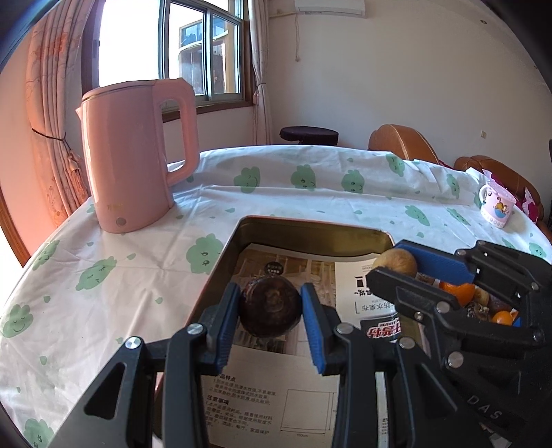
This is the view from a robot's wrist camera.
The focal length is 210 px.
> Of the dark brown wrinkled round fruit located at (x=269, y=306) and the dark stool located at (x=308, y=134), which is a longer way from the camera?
dark stool
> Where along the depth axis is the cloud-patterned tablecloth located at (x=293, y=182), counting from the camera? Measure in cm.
35.6
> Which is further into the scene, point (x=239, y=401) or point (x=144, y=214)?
point (x=144, y=214)
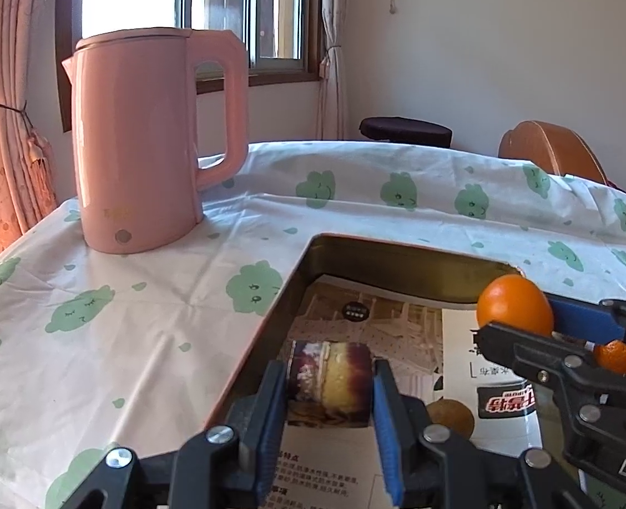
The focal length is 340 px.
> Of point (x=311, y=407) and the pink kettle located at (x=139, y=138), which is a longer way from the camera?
pink kettle located at (x=139, y=138)
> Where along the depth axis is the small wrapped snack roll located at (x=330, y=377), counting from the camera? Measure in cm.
10.6
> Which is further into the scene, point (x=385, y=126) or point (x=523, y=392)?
point (x=385, y=126)
